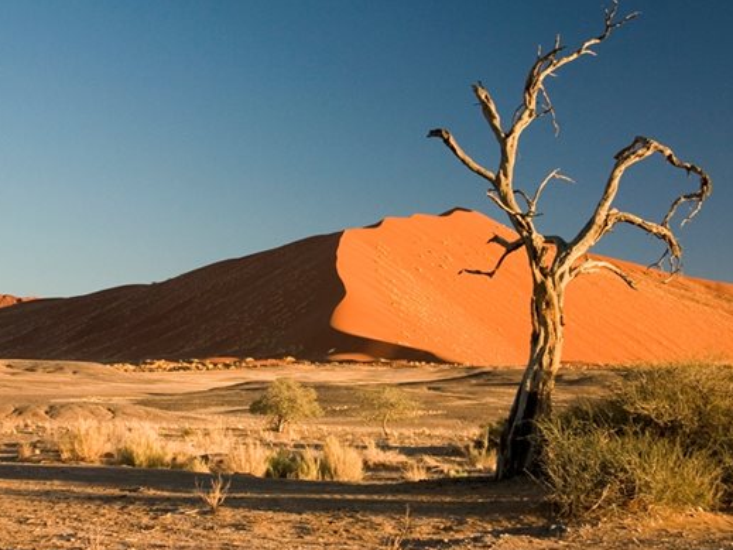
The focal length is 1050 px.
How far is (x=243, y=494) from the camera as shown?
1311cm

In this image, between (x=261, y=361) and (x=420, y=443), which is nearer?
(x=420, y=443)

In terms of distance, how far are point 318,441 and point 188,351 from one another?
50.8 metres

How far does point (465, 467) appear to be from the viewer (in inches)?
790

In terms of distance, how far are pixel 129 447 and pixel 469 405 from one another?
72.1ft

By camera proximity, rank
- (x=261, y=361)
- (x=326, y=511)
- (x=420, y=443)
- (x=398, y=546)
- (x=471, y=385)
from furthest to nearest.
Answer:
1. (x=261, y=361)
2. (x=471, y=385)
3. (x=420, y=443)
4. (x=326, y=511)
5. (x=398, y=546)

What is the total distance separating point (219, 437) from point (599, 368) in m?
36.5

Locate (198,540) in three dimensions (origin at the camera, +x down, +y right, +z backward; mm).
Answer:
(2466, -1561, -9751)

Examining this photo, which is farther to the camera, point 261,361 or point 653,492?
point 261,361

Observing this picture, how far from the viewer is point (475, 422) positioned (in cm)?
3319

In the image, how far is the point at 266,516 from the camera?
36.7 feet

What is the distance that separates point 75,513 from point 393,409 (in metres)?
19.1

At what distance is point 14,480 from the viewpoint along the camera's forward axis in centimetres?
1451

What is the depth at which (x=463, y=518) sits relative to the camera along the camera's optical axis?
11.0 metres

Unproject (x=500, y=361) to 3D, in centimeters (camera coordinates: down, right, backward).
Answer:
(602, 937, -7379)

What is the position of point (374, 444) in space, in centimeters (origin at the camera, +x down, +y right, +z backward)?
(386, 19, -2396)

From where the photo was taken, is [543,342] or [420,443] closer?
[543,342]

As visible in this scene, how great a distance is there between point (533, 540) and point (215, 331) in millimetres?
70122

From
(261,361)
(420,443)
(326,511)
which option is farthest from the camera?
(261,361)

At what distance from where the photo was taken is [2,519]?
35.8ft

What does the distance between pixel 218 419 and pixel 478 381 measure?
63.5 feet

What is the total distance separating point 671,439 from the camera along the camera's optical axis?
1163 cm

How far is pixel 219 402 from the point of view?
39.3 m
